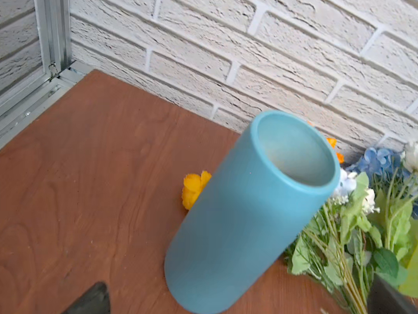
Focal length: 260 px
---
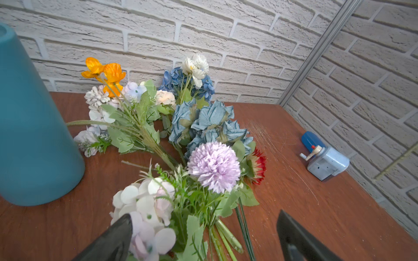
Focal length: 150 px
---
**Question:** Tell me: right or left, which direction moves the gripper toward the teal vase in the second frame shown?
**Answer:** left

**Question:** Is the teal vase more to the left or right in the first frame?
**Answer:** right

